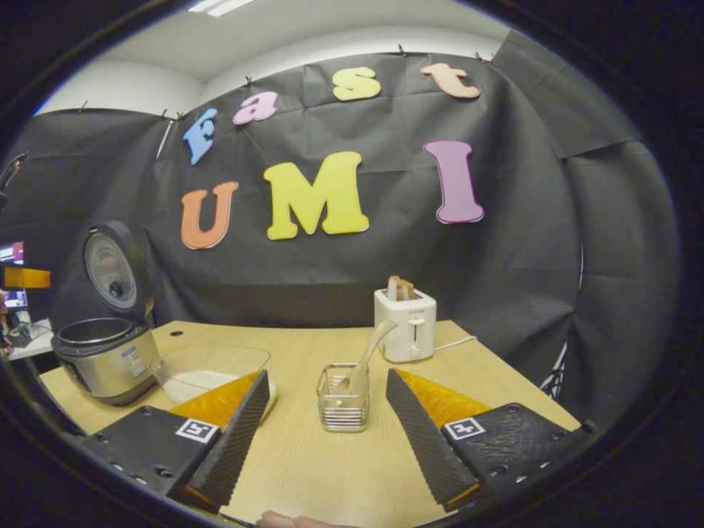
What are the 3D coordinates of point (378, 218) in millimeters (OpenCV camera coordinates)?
(81, -156, 722)

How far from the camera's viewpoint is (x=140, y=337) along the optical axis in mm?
316

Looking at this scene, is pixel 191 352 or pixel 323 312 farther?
pixel 323 312

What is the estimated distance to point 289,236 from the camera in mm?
789

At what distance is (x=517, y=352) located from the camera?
0.64 m

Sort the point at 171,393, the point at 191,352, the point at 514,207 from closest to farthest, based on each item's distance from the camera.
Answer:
the point at 171,393 → the point at 191,352 → the point at 514,207

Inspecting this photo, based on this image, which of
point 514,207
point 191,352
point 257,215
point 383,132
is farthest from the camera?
point 257,215

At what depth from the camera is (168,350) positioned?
0.54m

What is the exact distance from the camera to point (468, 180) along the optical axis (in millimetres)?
660

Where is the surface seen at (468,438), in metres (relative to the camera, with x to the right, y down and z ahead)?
(0.045, 0.067, 0.055)

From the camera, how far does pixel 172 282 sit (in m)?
0.90

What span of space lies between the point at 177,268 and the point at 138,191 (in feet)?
1.98

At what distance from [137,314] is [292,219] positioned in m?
0.58

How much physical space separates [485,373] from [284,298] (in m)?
0.66

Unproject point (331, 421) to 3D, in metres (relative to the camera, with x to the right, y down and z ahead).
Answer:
(-0.020, 0.240, 0.262)

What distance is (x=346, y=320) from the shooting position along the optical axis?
2.571ft

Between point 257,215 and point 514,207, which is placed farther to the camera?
point 257,215

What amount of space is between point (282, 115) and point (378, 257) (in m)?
0.79

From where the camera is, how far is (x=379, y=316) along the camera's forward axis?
603mm

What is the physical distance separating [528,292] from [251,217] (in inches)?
40.00

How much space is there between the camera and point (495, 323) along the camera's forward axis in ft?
2.24

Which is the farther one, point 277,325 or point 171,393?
point 277,325

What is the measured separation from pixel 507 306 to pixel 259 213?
0.93 m
